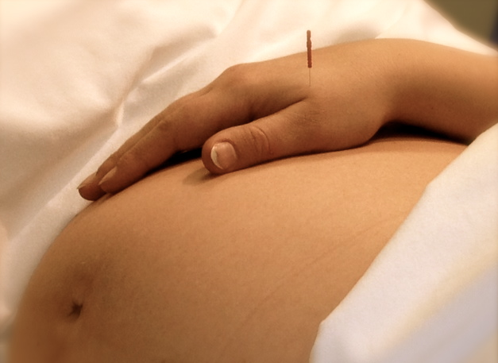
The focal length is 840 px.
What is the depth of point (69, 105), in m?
0.50
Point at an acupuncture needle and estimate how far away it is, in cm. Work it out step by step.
Location: (309, 53)
Edges: (308, 30), (310, 86)
Size in the image = sqrt((310 - 308)**2 + (86 - 30)**2) = 56 px
Actual size ~ 3.1 cm
Depth = focal length * actual size / size in the image = 840 * 3.1 / 56 = 46.5 cm
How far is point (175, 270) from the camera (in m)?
0.43
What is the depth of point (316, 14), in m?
0.57
